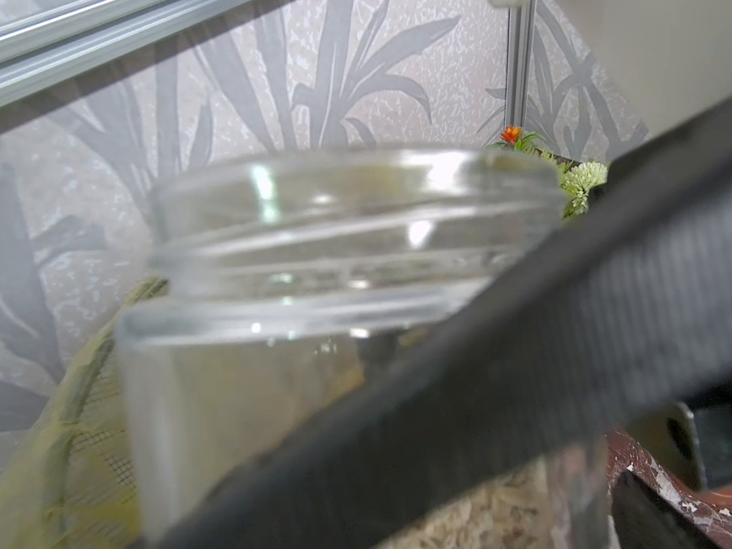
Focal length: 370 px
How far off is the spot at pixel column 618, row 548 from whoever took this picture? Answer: 10.6 inches
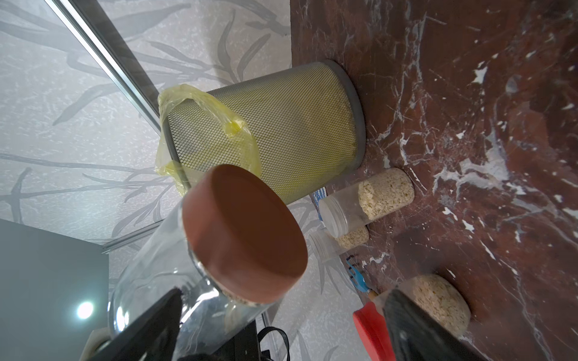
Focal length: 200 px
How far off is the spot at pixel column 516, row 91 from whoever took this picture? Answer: 5.7 inches
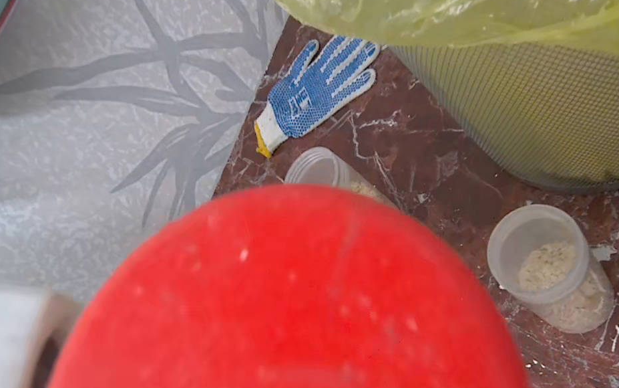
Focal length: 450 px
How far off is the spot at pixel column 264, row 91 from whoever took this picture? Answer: 29.0 inches
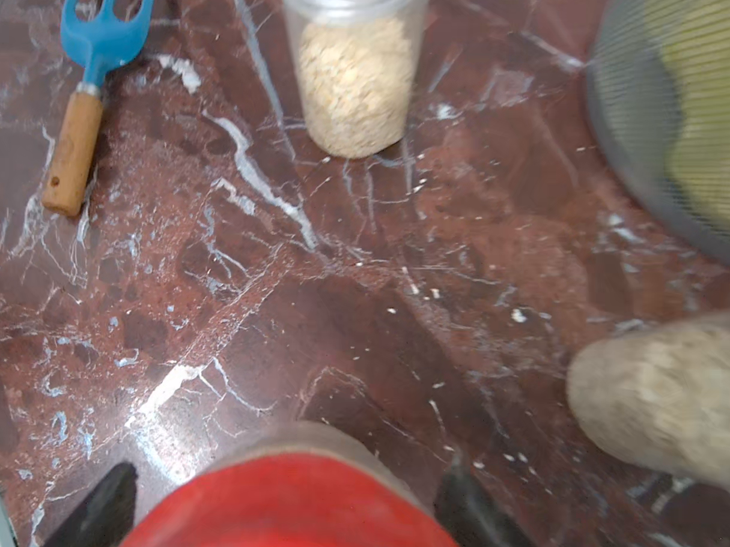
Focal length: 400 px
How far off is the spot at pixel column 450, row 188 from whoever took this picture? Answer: 10.0 inches
